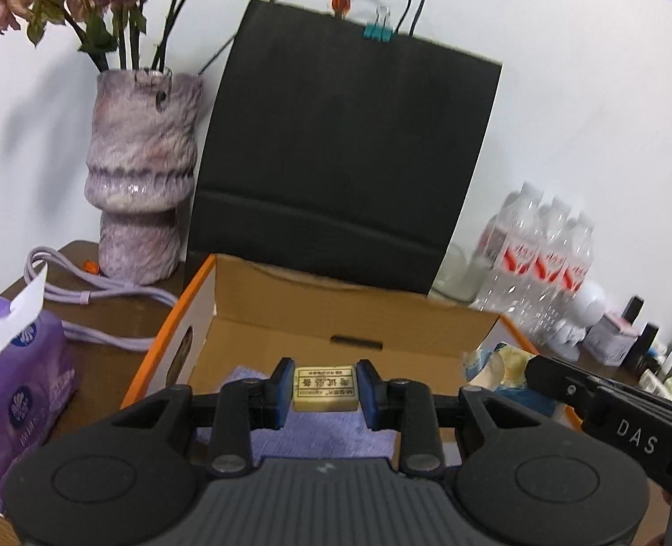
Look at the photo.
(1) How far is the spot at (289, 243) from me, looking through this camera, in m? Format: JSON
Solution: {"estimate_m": 0.316}
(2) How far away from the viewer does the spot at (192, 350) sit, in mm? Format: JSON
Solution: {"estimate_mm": 248}
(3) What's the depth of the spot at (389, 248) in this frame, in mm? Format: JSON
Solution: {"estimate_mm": 320}
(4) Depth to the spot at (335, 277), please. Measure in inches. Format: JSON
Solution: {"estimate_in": 13.0}
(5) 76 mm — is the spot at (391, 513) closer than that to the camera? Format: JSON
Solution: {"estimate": true}
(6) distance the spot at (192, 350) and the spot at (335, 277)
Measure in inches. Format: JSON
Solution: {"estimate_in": 6.1}
